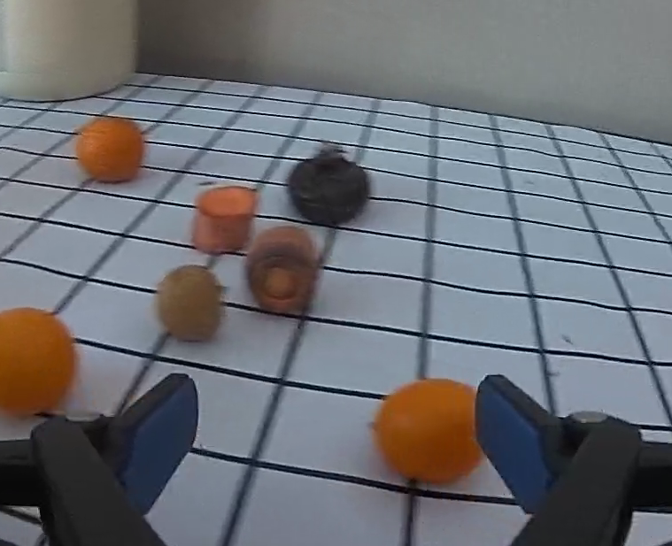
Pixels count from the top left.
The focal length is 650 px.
**Could you estimate how far the small orange at (429, 430) is from the camera? (Unit: meters) Round it.**
0.18 meters

**In this image, which is closer: the surface at (411, 70) or the surface at (358, 219)?**
the surface at (358, 219)

**Between the small orange at (429, 430) and the surface at (366, 195), what's the distance? (Unit: meters) Round it.**
0.17 meters

